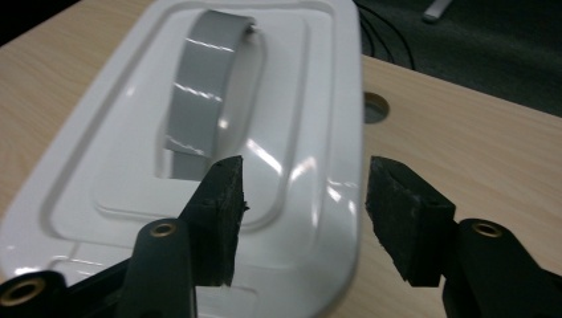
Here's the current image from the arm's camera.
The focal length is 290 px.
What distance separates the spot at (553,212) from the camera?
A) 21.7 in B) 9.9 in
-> B) 9.9 in
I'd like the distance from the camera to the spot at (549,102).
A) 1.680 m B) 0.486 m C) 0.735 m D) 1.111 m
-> D) 1.111 m
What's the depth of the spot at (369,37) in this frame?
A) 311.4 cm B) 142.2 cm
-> B) 142.2 cm
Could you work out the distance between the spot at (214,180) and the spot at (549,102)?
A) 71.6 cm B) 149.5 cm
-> B) 149.5 cm
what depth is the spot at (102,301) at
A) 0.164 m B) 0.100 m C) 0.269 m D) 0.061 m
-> D) 0.061 m
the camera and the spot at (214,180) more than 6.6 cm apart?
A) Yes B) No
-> A) Yes
